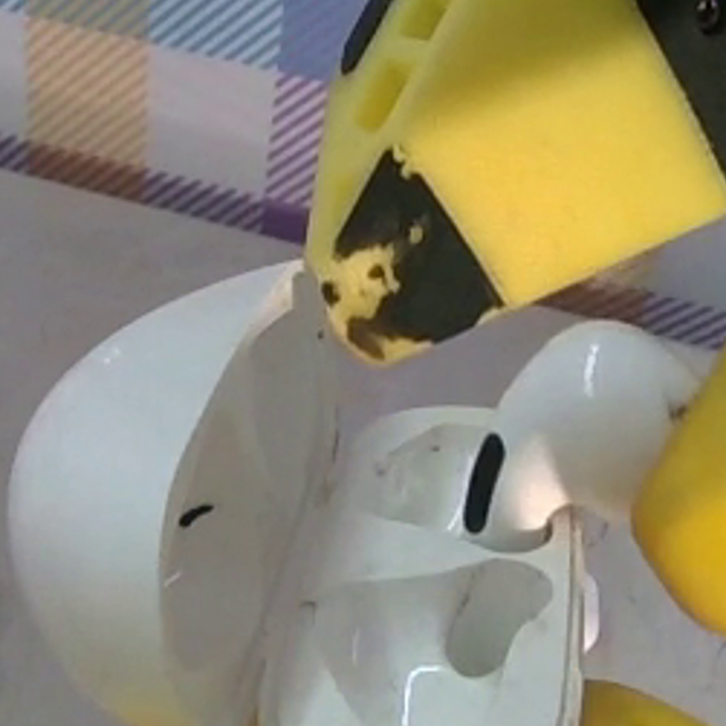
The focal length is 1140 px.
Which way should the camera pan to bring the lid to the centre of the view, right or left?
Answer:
left
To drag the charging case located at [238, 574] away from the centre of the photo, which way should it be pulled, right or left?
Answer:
left
